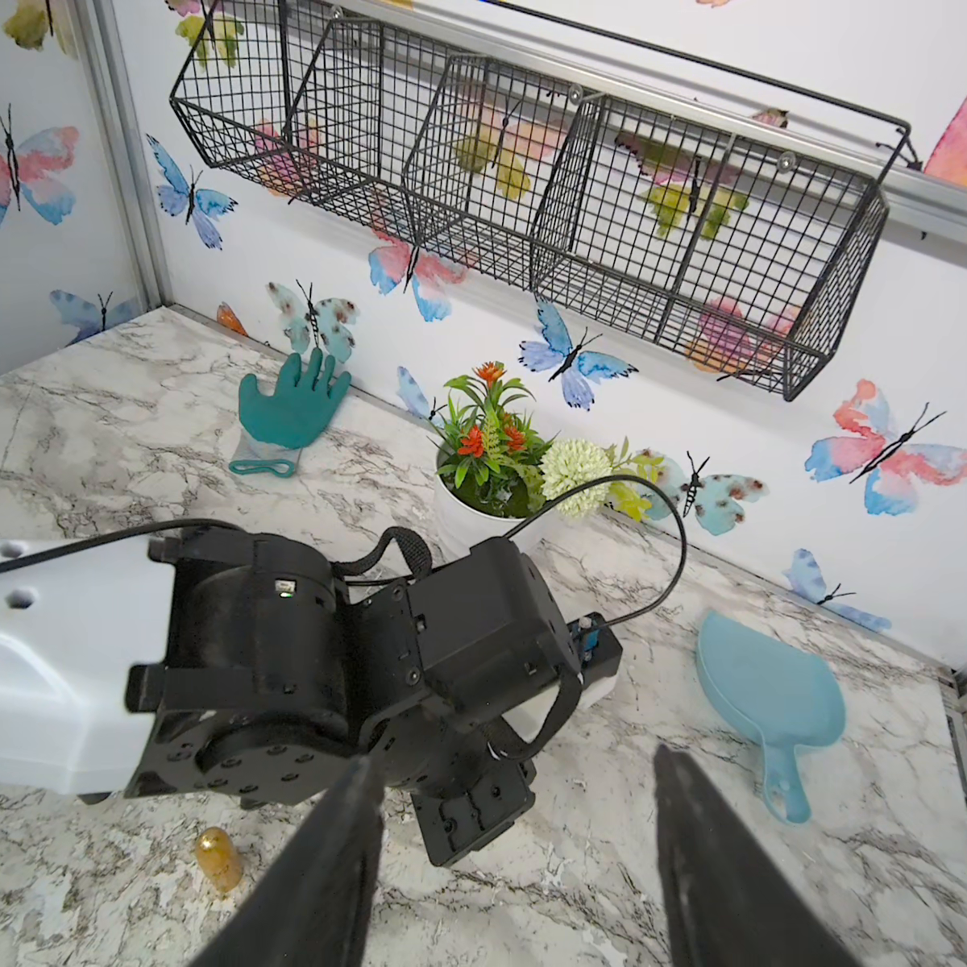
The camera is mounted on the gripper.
How far is the white flower pot at (465, 525) from where the fingertips are? Answer: 39.8 cm.
